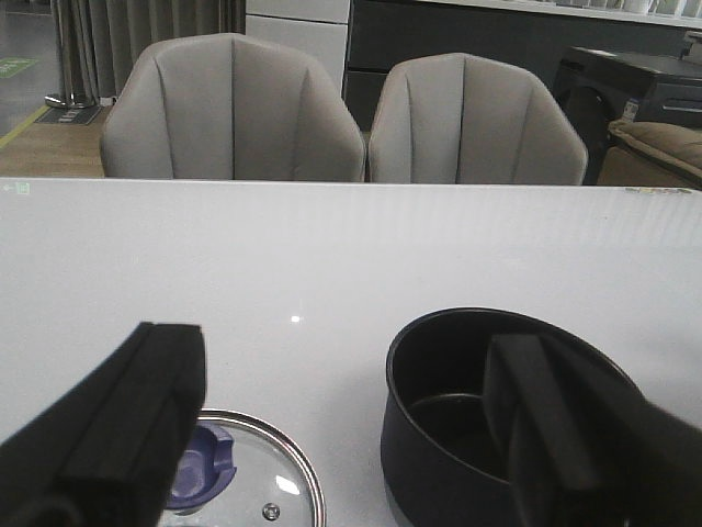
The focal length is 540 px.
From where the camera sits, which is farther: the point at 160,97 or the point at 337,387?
the point at 160,97

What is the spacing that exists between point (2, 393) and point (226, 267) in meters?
0.249

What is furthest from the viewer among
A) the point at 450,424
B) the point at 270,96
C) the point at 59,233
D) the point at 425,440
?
the point at 270,96

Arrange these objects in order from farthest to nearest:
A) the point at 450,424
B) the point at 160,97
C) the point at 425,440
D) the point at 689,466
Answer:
the point at 160,97, the point at 450,424, the point at 425,440, the point at 689,466

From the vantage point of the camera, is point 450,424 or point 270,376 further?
point 270,376

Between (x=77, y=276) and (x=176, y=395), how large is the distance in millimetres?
546

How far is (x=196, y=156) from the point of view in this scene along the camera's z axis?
1.073m

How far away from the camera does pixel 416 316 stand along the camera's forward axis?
22.13 inches

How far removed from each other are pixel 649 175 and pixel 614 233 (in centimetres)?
109.5

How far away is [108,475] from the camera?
6.9 centimetres

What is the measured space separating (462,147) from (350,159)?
30.1cm

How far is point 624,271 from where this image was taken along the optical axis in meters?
0.701

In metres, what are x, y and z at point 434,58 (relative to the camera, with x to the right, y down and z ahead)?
(0.184, -0.400, 1.200)

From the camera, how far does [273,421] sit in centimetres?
41.6

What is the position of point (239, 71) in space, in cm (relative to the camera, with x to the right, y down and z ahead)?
(-22.5, -33.6, 108.5)

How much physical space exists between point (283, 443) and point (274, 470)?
2.0cm

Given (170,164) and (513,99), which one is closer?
(170,164)

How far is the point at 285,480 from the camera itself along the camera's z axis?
37.0 centimetres

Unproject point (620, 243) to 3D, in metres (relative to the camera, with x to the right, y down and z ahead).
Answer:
(0.383, 0.006, 0.774)

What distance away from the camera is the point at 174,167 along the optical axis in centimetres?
105.5

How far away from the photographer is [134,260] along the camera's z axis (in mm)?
606

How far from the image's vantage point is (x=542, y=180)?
3.839 feet

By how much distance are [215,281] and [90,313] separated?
0.124 meters
